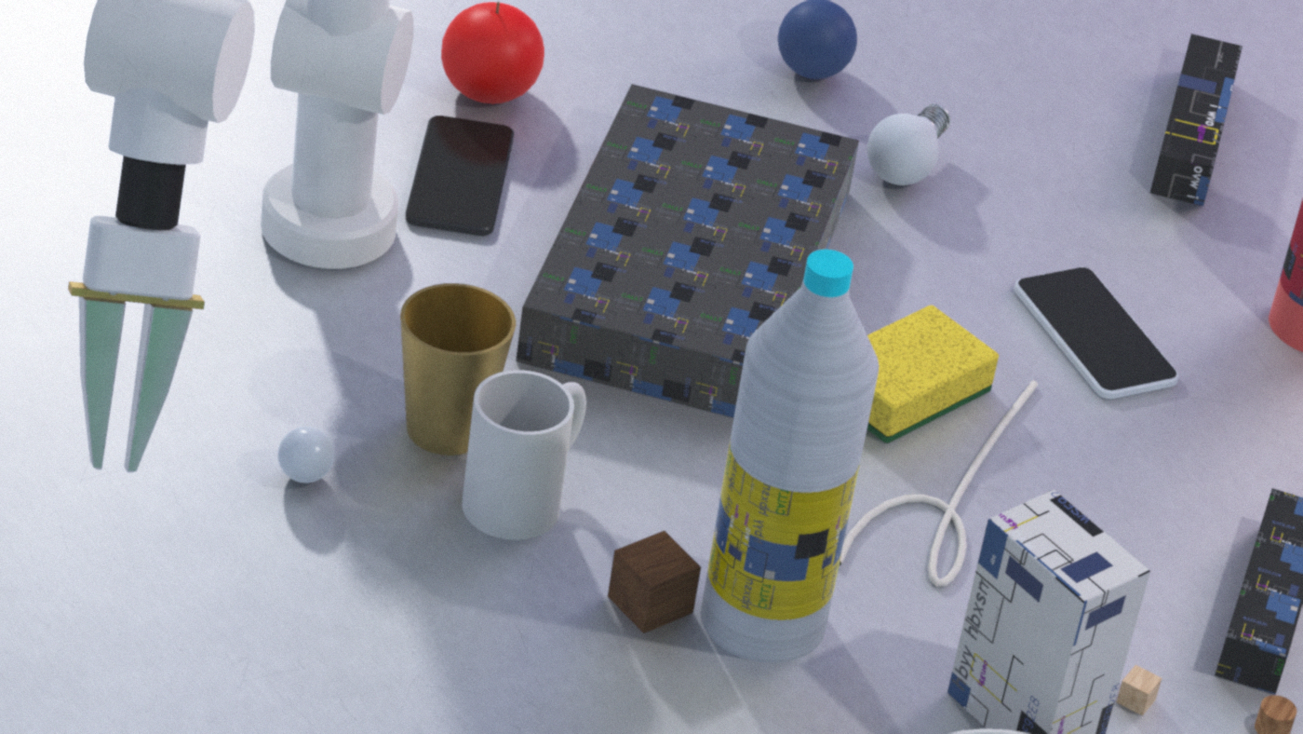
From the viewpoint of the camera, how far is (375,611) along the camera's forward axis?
2.469 meters

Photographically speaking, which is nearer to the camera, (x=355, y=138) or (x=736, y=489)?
(x=736, y=489)

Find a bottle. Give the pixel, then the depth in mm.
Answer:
(791, 470), 2369 mm

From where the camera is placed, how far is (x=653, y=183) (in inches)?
110.44

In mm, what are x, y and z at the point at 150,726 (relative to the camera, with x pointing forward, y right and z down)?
(2359, -327, 234)

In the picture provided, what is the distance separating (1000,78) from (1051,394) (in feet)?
1.390

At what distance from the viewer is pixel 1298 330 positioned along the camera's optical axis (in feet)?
9.238

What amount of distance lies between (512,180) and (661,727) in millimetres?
616

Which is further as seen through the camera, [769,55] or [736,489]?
[769,55]

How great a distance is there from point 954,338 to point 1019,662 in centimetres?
39.4

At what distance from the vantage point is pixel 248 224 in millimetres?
2790

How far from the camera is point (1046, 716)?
2.392 meters

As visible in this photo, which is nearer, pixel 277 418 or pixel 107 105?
pixel 277 418

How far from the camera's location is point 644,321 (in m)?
2.668

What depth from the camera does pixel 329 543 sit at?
2517 mm

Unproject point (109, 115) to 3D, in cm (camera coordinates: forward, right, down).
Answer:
(287.9, -43.1, -20.0)

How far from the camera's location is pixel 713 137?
286.3 centimetres

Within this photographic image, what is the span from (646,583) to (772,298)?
33.1 cm

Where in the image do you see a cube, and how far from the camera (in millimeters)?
(1138, 690), 2470 millimeters
